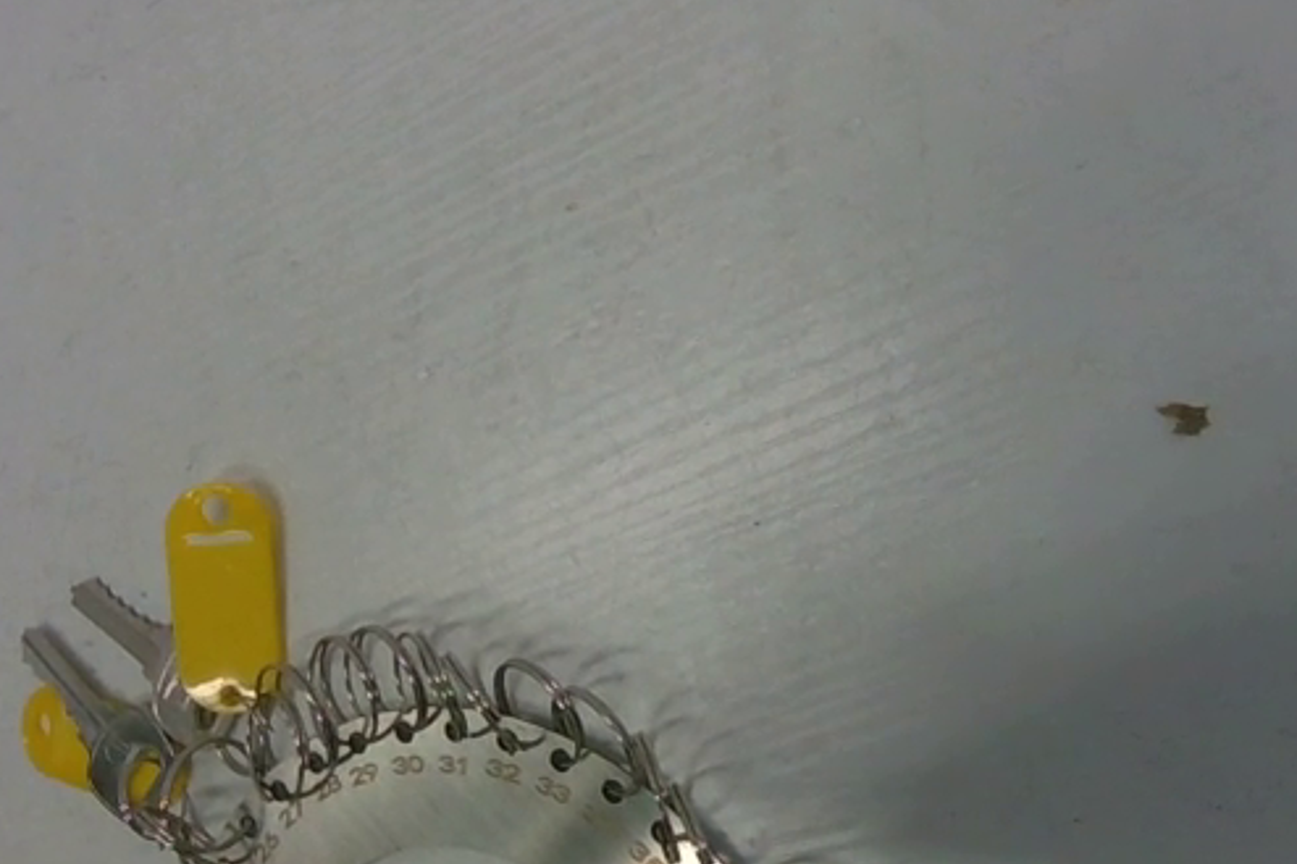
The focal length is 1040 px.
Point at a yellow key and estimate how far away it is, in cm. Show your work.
Location: (221, 523)
Endpoints: (220, 481), (230, 710)
Size in pixels = √((230 − 220)² + (710 − 481)²) = 229 px
Physical size ≈ 4.7 cm
Depth = focal length × physical size / size in pixels = 1040 × 4.7 / 229 = 21.3 cm
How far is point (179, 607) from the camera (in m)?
0.21
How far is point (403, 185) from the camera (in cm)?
19.1
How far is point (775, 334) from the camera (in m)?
0.17
